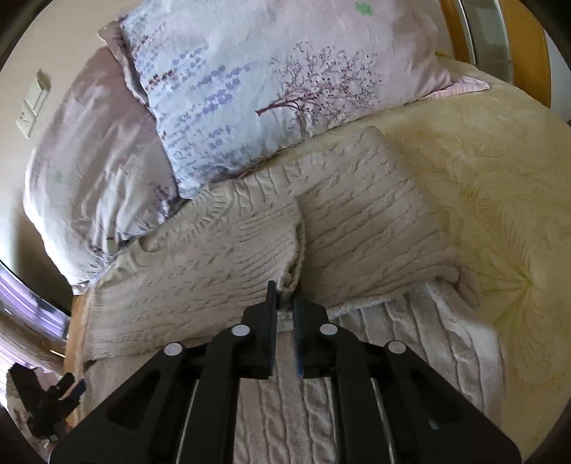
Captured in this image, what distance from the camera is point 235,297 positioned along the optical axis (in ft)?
0.499

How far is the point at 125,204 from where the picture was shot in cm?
27.3

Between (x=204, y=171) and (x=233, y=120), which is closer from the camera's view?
(x=233, y=120)

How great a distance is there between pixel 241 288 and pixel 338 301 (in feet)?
0.245

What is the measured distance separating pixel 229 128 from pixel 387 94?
0.179 metres

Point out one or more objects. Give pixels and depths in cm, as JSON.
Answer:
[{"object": "folded-in sleeve", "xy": [291, 278], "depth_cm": 12.5}]

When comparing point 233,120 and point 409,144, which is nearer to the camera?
point 409,144

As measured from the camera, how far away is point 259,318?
0.089 metres

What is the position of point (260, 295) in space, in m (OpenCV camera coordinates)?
(-0.017, 0.042, 0.143)

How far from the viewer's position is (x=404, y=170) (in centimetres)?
13.3

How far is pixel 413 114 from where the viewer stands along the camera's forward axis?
19.1 centimetres

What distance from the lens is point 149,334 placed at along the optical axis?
17.0 centimetres

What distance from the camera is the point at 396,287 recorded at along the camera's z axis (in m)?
0.097

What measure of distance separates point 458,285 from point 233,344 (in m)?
0.110

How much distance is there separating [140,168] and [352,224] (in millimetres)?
302

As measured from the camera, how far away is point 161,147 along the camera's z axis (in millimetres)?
272

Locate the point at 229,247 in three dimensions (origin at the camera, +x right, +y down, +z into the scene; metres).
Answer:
(-0.049, 0.014, 0.190)

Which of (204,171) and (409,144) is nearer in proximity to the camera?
(409,144)
